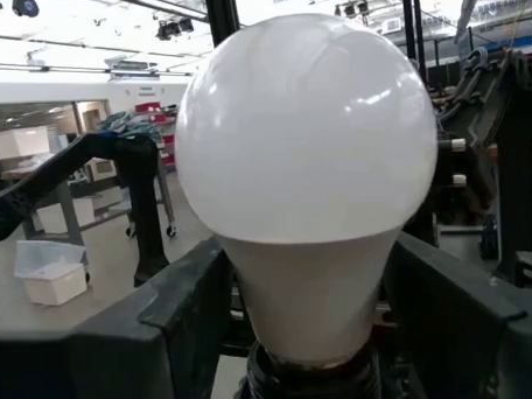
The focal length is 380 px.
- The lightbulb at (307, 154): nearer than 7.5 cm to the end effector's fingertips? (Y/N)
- Y
